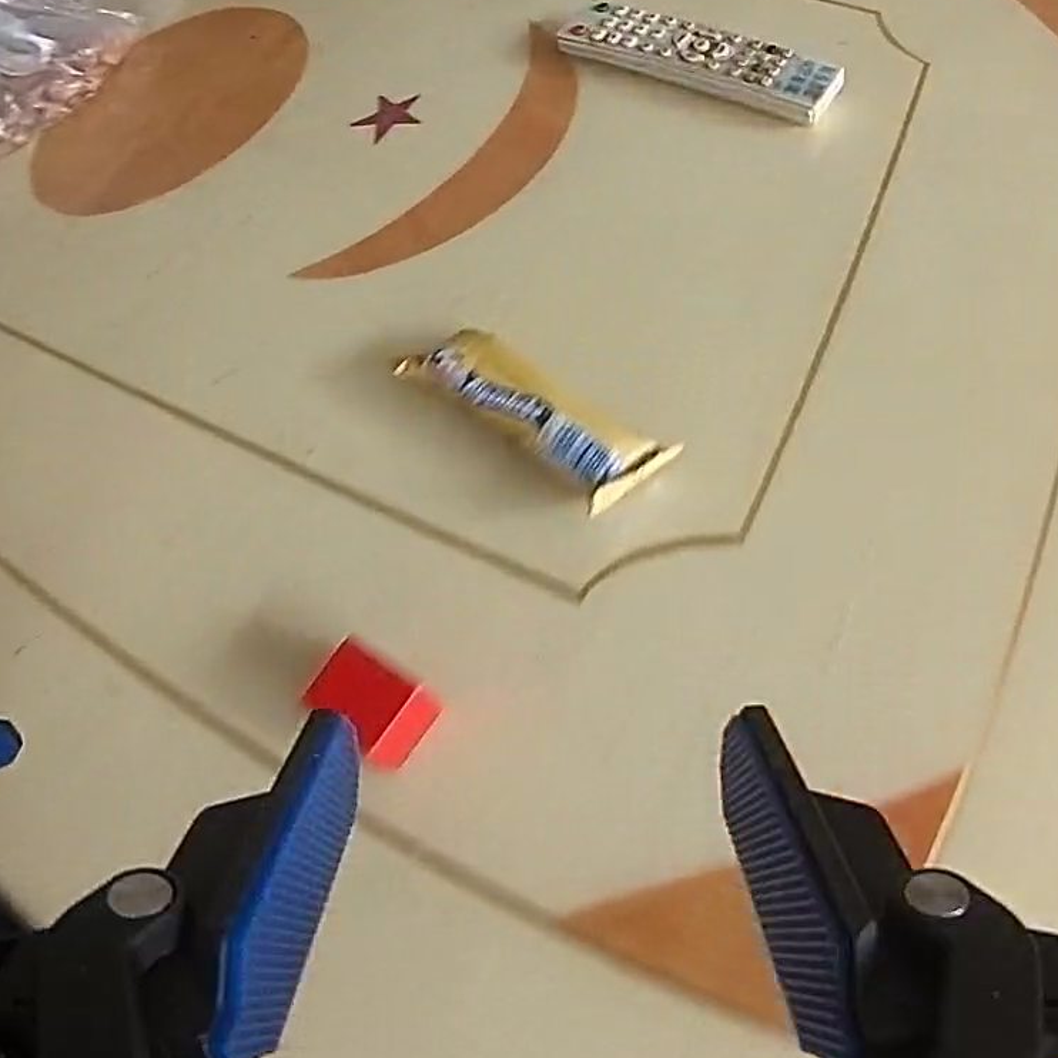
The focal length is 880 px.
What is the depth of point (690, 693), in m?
0.275
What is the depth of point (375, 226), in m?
0.386
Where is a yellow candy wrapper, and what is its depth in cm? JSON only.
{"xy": [538, 415], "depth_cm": 29.7}
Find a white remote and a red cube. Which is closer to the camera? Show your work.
White remote: at (703, 60), depth ~ 37.1 cm
Red cube: at (375, 702), depth ~ 26.0 cm
Comparison: 26.0 < 37.1
Answer: red cube
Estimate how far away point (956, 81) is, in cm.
36.6
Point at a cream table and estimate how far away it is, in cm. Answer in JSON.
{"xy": [1044, 399], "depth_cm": 29.1}
